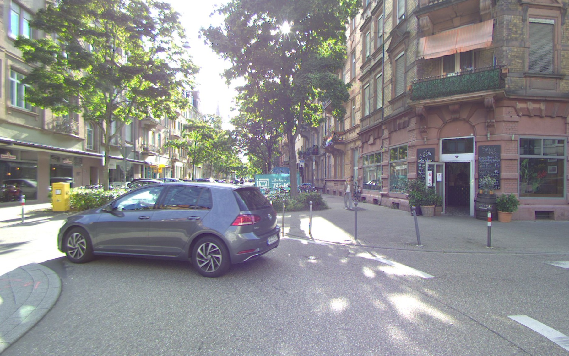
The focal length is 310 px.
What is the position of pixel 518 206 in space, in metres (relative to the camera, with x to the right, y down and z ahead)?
(8.77, 1.02, 11.39)

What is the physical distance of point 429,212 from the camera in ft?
39.9

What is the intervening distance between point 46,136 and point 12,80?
3629 mm

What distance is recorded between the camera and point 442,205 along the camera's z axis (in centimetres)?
1399

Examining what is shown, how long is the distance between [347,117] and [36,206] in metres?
19.6

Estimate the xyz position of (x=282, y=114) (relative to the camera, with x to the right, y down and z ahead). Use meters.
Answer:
(-0.10, -3.26, 16.65)

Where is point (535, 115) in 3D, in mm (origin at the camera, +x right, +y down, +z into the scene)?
(9615, -2302, 11621)

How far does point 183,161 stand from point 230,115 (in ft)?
71.0

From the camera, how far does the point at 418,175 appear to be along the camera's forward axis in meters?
13.3

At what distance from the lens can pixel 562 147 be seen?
11.7 m

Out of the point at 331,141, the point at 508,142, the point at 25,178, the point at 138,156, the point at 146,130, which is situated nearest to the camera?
the point at 508,142

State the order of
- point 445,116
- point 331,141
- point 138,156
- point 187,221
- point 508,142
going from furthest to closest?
point 138,156
point 331,141
point 445,116
point 508,142
point 187,221

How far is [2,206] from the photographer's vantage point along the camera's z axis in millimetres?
14082

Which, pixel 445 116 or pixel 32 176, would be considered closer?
pixel 445 116

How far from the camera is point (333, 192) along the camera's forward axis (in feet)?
89.5

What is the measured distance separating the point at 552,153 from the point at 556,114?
1.49 m

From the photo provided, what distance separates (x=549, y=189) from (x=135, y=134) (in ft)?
113

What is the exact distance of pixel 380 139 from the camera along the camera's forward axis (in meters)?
17.0

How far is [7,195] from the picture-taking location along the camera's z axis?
65.9 ft

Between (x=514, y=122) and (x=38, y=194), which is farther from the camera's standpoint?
(x=38, y=194)

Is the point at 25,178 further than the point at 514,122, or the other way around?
the point at 25,178

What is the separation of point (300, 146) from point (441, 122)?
36.9 meters

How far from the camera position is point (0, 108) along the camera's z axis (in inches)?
626
